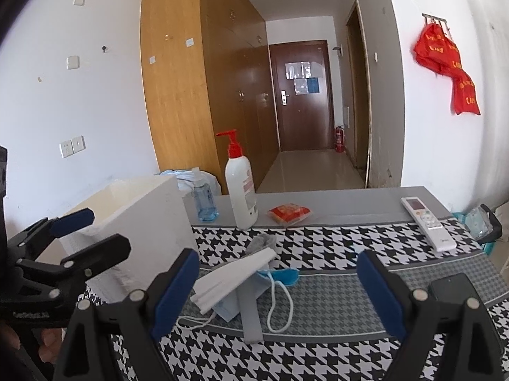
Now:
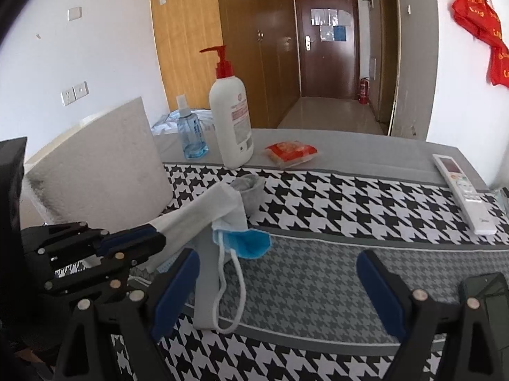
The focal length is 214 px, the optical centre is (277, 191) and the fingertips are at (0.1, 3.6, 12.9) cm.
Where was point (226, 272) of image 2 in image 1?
[259, 304]
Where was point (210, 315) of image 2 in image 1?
[256, 332]
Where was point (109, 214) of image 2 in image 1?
[156, 268]
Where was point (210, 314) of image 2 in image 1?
[256, 331]
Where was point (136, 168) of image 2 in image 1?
[175, 233]
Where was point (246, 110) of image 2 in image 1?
[252, 182]
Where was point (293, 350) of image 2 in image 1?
[318, 344]
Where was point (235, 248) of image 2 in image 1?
[279, 280]
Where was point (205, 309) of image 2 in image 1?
[252, 331]
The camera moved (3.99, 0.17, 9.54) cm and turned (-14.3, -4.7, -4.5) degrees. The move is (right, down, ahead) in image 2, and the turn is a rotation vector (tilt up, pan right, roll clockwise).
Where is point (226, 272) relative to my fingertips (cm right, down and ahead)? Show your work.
Match in image 1: (259, 304)
Lens distortion: large, but it mostly cancels out here
Corrected for the turn = (259, 304) rotated by (14.3, 4.7, 4.5) degrees = (271, 241)
Parallax in x = 271 - 226 = 45 px
Pixels from centre = 271 - 277 = -6 px
Depth = (focal length * move right - pixels from centre * move ahead) / parallax = (214 * 3.99 - (-6) * 9.54) / 45 = (853.86 - (-57.24)) / 45 = 911.1 / 45 = 20.2 cm
Right of the camera: about -5.2 cm
Down from the camera: about 8.2 cm
From the fingertips = (right, down, depth) - fingertips = (-5.2, 8.2, 20.2) - (0.1, 3.6, 12.9) = (-5.3, 4.6, 7.3) cm
Between the fingers? no
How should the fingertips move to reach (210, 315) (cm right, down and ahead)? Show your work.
Match in image 1: (256, 332)
Lens distortion: too large to triangulate
Estimated depth: about 15.1 cm
Right of the camera: about -5.6 cm
Down from the camera: about 10.4 cm
From the fingertips = (right, down, depth) - fingertips = (-5.6, 10.4, 15.1) - (0.1, 3.6, 12.9) = (-5.7, 6.8, 2.2) cm
Between the fingers? no
